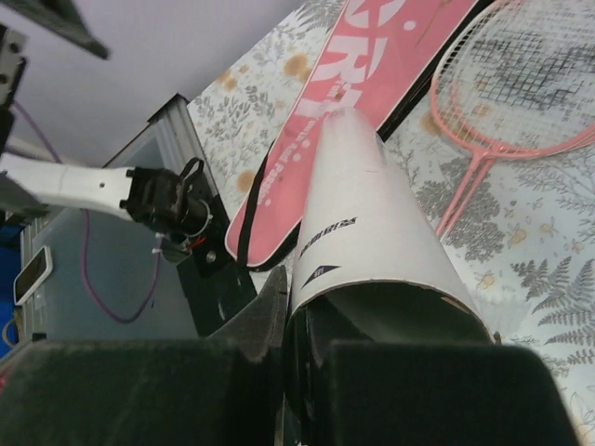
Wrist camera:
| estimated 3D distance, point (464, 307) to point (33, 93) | 799 millimeters |
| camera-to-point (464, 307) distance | 99 millimeters |
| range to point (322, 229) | 135 millimeters |
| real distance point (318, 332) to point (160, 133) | 775 millimeters |
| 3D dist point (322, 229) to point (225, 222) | 483 millimeters |
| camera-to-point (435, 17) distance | 490 millimeters |
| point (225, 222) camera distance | 601 millimeters |
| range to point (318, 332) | 81 millimeters |
